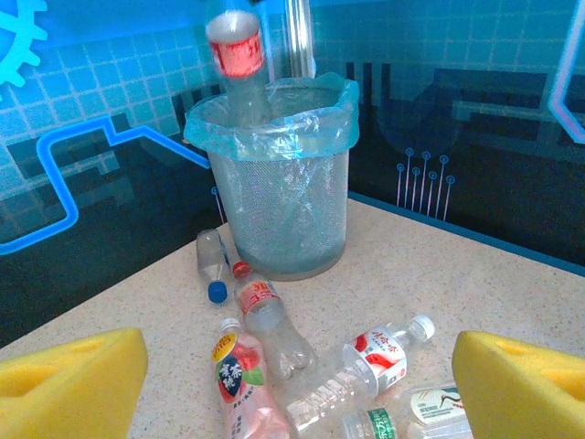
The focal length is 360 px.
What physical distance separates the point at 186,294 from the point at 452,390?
0.441 meters

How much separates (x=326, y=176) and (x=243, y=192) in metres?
0.129

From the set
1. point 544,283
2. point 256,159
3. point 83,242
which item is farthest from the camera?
point 83,242

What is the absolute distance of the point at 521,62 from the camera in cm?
53.8

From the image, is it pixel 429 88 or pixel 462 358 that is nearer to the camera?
pixel 462 358

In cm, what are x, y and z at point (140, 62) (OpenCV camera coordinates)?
(-25.4, -26.0, 58.8)

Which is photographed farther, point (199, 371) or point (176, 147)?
point (176, 147)

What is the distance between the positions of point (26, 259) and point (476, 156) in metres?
0.781

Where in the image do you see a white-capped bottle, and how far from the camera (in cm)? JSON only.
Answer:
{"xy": [384, 351], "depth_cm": 41.7}

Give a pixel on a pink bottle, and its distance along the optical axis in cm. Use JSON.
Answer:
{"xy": [241, 388], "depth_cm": 39.7}

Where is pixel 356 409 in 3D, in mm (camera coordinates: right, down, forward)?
(71, 208, 387)

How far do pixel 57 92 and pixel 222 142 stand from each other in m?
0.267

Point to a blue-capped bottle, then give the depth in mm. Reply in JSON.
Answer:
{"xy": [212, 265], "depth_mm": 608}

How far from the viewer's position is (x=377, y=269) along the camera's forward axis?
0.633m

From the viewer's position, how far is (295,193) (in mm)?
534

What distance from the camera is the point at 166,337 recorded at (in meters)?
0.546

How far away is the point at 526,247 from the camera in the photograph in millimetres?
655

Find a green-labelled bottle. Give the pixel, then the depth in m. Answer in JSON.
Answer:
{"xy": [402, 423], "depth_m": 0.358}

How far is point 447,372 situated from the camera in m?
0.452

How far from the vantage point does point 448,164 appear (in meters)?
0.692

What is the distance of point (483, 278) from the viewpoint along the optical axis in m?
0.586
